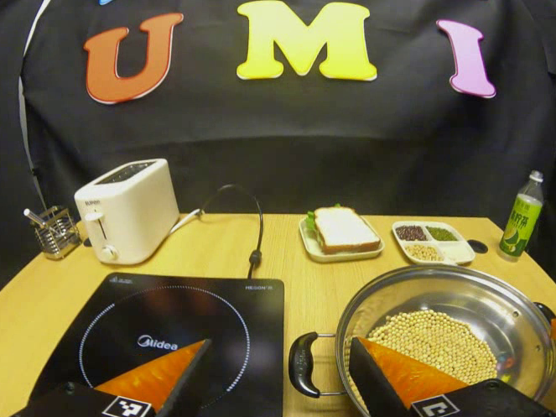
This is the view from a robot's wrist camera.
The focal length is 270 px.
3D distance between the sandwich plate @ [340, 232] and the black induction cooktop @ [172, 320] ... 32.3cm
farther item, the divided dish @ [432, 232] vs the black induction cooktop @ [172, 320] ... The divided dish
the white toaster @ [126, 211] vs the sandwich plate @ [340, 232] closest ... The white toaster
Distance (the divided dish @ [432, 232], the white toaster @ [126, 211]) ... 57.8cm
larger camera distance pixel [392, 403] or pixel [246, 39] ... Pixel [246, 39]
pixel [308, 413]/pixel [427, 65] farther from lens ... Pixel [427, 65]
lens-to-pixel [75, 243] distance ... 47.0cm
